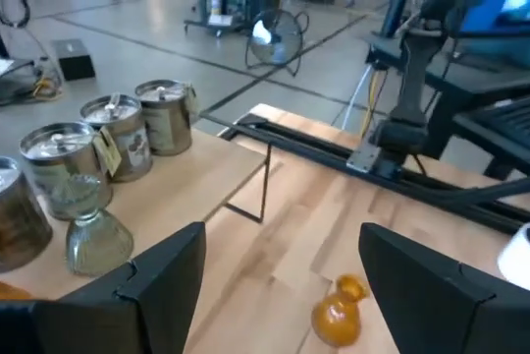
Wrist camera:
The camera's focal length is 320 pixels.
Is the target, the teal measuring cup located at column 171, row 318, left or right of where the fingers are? There isn't a teal measuring cup in this view.
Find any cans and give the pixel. column 66, row 156
